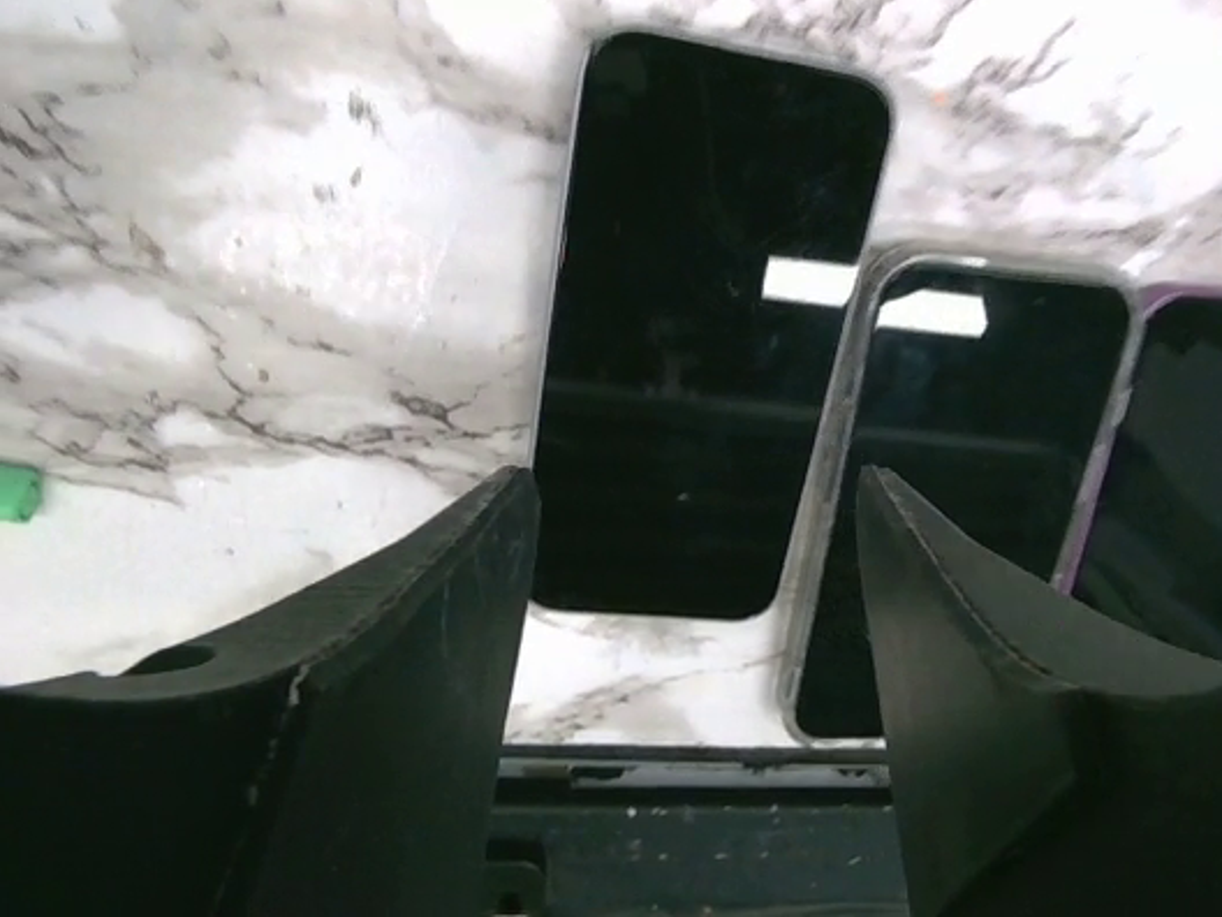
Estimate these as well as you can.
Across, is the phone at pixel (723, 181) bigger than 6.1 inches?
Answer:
No
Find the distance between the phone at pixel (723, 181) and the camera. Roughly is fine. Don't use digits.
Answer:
Eight inches
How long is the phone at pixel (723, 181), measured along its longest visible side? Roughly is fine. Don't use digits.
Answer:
Six inches
